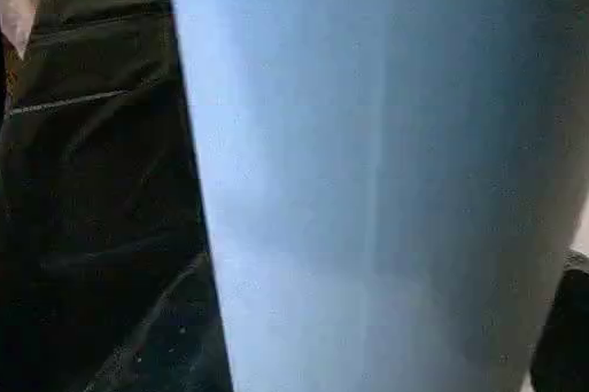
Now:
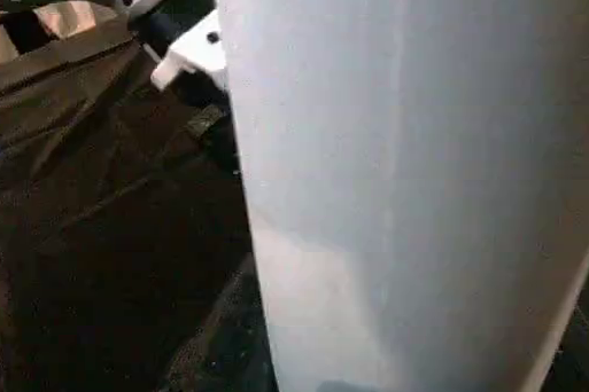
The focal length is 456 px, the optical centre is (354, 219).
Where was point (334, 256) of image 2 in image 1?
moved
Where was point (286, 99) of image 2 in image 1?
moved
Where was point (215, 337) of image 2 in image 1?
on the gripper
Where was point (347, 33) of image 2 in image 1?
out of view
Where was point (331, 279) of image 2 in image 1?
moved
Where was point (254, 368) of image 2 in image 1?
on the gripper
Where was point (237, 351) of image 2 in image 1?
on the gripper
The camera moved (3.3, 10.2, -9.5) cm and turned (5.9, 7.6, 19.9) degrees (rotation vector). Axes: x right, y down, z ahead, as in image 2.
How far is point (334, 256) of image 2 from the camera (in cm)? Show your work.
In image 1: it moved, so can't triangulate
Depth by eye ≈ 5.2 cm
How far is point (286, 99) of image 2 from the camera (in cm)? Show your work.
In image 1: it moved, so can't triangulate
Depth by eye ≈ 4.6 cm
